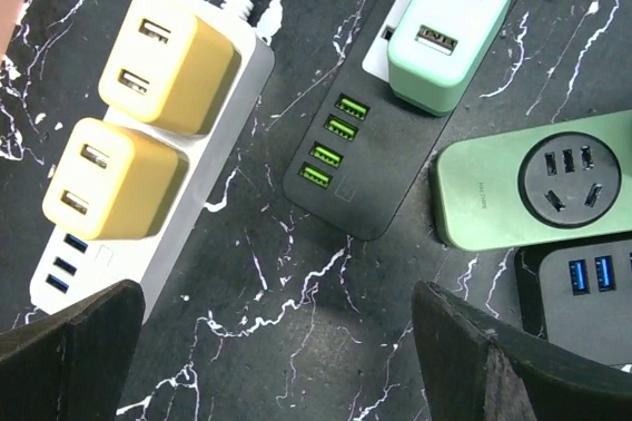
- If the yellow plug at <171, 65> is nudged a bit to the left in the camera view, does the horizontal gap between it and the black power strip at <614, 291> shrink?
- No
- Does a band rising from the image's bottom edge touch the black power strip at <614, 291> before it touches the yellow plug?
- Yes
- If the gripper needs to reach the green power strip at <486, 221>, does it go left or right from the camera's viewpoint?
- Right
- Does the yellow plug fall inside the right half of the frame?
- No
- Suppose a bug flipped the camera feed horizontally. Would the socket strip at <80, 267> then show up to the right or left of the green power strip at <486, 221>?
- Right
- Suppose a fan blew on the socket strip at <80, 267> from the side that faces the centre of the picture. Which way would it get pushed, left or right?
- Left
